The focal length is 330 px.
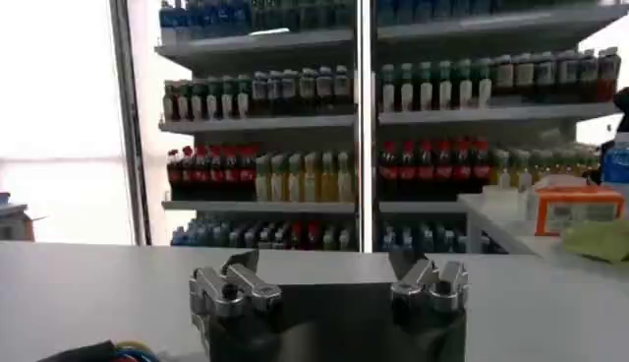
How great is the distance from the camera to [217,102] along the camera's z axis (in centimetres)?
144.4

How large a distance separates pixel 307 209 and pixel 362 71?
583 mm

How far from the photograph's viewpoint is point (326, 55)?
1.500 meters

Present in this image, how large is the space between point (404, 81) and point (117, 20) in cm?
197.1

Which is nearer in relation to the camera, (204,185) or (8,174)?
(204,185)

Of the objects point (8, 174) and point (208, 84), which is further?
point (8, 174)

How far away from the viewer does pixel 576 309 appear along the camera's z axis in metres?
0.407

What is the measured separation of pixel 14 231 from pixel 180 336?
1286 mm

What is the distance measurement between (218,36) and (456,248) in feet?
4.491

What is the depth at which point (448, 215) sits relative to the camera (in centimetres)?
148.8

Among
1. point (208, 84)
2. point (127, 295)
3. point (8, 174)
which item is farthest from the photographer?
point (8, 174)

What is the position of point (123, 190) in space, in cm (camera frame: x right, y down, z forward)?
(-139.8, 2.3, 231.8)

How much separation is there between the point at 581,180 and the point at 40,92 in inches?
121.96

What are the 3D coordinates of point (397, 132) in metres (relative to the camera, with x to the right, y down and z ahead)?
(0.380, -0.262, 1.560)

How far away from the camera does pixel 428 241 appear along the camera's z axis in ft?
4.312

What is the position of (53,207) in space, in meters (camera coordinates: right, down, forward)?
(-2.014, 0.151, 2.449)

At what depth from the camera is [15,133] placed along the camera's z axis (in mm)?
2398

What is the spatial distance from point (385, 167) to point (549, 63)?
0.716 meters

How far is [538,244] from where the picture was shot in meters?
0.640

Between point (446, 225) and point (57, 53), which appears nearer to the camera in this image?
point (446, 225)

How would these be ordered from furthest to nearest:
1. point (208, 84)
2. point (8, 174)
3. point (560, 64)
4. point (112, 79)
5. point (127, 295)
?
1. point (8, 174)
2. point (112, 79)
3. point (208, 84)
4. point (560, 64)
5. point (127, 295)

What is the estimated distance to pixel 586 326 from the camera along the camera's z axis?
1.219 feet

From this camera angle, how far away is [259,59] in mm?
1556
